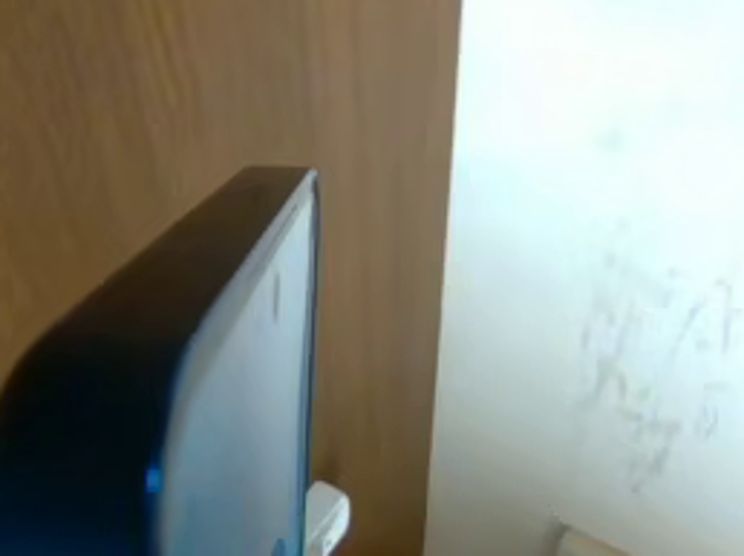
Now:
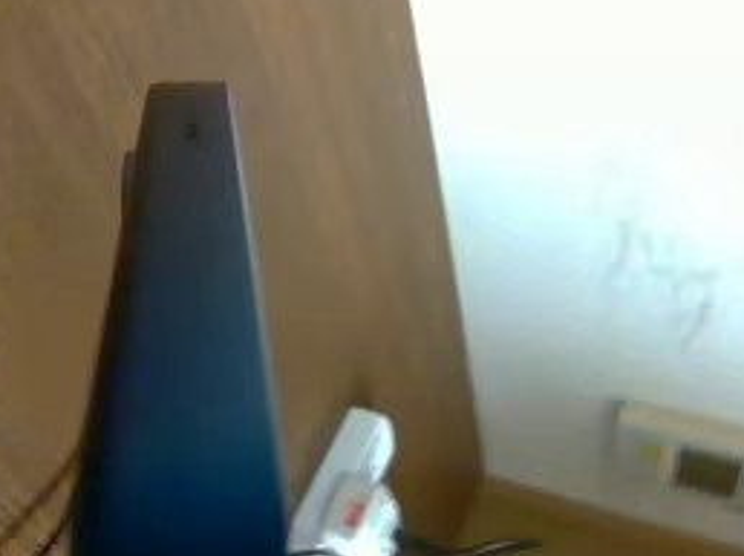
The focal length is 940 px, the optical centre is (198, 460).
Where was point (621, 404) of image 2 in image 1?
[565, 530]
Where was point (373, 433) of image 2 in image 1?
[333, 509]
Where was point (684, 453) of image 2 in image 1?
out of view
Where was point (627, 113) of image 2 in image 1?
[630, 264]
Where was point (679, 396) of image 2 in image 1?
[619, 534]
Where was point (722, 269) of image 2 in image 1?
[685, 426]
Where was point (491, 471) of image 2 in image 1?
out of view
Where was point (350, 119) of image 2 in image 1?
[378, 210]
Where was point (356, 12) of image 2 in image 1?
[405, 114]
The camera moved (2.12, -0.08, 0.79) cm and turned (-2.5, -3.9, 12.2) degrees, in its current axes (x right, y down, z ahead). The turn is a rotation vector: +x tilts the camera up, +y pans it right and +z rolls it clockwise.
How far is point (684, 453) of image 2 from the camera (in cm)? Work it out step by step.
Same point in image 1: out of view, so can't triangulate
Depth ≈ 84.2 cm
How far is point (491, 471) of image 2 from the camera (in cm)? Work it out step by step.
Same point in image 1: out of view, so can't triangulate
Depth ≈ 105.8 cm
